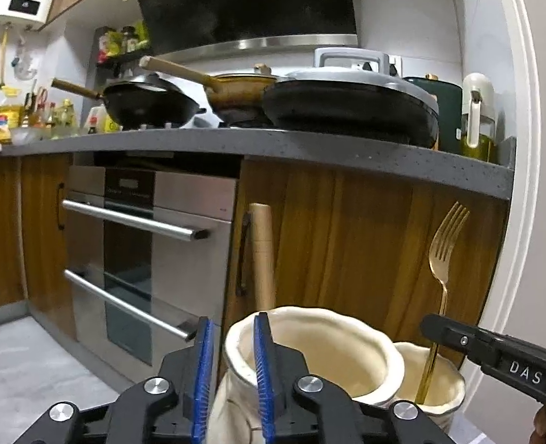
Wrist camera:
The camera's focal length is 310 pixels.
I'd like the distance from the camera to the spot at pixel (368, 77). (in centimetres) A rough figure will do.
41 centimetres
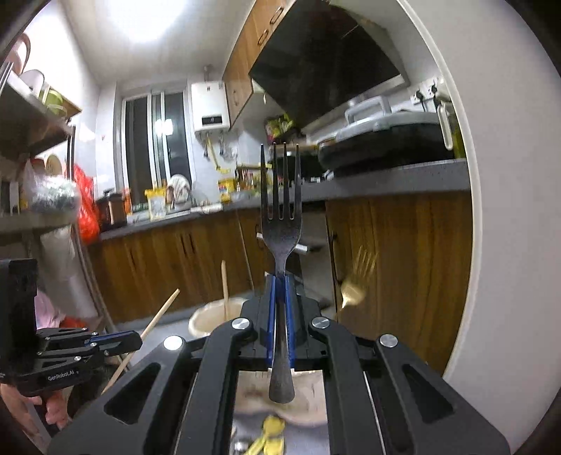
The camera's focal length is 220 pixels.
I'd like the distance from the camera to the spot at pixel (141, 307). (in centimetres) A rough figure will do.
131 centimetres
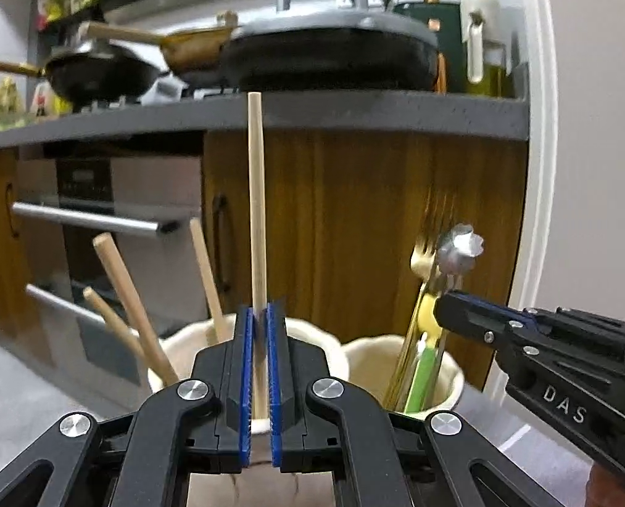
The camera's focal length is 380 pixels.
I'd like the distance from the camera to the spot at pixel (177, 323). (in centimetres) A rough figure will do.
64 centimetres
